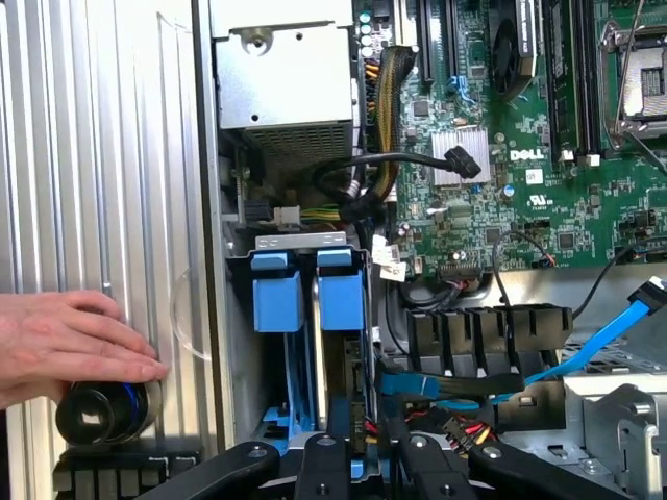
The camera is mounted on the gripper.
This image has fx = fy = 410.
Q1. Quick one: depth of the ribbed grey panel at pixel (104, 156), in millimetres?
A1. 369 mm.

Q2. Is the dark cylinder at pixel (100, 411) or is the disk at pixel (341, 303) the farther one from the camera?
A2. My answer is the dark cylinder.

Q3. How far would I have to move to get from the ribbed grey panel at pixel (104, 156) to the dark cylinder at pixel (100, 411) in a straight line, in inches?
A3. About 8.7 in apart.

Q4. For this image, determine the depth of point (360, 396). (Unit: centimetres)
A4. Point (360, 396) sits about 20.4 cm away.

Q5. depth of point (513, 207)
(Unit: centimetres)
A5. Maybe 32.9 cm.

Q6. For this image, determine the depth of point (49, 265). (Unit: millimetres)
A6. 371 mm or so.

